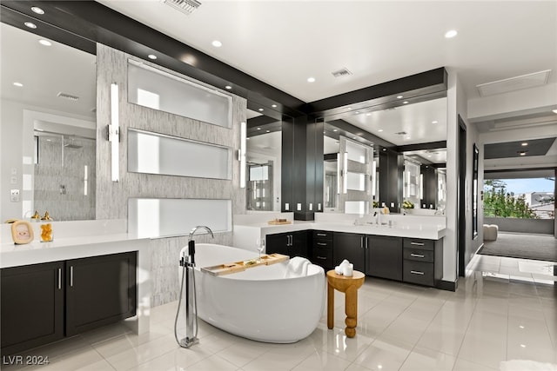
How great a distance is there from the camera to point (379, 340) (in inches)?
105

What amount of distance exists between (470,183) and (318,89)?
3.62m

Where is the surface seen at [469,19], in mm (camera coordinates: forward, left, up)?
(2982, -1911, 1663)

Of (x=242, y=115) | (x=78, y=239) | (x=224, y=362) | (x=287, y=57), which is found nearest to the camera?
(x=224, y=362)

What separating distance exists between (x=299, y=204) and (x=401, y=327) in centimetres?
292

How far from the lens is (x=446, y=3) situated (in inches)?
109

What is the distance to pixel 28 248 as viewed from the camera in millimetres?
2172

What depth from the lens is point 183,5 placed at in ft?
9.25

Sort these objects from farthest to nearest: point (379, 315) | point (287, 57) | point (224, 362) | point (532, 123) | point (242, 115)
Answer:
point (532, 123) → point (242, 115) → point (287, 57) → point (379, 315) → point (224, 362)

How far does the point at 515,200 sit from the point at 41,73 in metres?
15.3

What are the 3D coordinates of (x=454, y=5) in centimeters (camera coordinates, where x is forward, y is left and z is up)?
(278, -164, 168)

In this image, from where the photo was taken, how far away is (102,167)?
121 inches

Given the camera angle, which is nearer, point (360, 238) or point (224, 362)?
point (224, 362)

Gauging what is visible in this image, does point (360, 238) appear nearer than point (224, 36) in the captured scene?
No

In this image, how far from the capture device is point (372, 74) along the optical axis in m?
4.27

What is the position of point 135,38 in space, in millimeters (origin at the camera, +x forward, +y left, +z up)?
(3061, 1469, 1510)

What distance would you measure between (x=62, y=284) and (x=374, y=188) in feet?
14.8

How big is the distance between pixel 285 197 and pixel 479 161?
485 cm

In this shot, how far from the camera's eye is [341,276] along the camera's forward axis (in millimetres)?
2787

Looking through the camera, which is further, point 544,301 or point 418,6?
point 544,301

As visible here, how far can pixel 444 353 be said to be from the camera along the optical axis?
245 centimetres

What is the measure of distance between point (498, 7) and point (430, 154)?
2.24m

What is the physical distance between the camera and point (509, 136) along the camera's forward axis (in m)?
6.73
